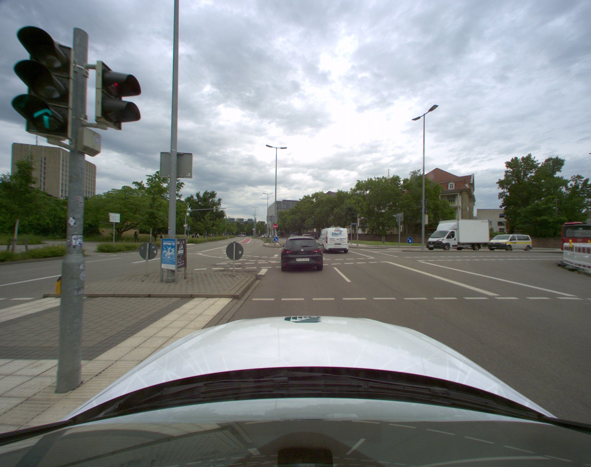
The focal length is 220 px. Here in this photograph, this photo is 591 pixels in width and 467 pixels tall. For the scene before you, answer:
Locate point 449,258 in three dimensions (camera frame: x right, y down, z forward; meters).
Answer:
(9.72, 1.70, 14.32)

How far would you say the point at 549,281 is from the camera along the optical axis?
7415mm

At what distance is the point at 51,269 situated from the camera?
1042 cm

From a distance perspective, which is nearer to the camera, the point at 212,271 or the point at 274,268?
the point at 212,271

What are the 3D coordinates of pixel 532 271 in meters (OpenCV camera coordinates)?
(10.30, 1.70, 9.79)

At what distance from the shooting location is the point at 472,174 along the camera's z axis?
251ft

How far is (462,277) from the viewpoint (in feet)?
25.3

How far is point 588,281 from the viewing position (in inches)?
301

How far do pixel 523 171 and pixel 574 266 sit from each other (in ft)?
209

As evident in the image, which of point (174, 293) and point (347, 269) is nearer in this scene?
point (174, 293)

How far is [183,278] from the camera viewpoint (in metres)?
7.30

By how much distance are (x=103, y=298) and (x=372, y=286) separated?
6.95 metres

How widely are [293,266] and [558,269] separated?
12.7m

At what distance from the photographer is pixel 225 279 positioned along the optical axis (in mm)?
7066

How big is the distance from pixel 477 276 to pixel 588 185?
218 feet

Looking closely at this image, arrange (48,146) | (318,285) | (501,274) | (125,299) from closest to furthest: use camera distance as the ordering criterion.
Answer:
(48,146) → (125,299) → (318,285) → (501,274)

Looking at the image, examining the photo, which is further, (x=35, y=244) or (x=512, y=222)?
(x=512, y=222)

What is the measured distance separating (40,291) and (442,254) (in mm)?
21612

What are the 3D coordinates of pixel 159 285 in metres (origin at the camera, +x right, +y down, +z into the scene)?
(-3.97, 1.50, 6.28)

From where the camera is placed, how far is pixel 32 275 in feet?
29.1

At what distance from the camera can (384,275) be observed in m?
8.35

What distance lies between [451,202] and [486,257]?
5608cm

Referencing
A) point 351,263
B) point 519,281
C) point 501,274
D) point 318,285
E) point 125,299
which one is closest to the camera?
point 125,299
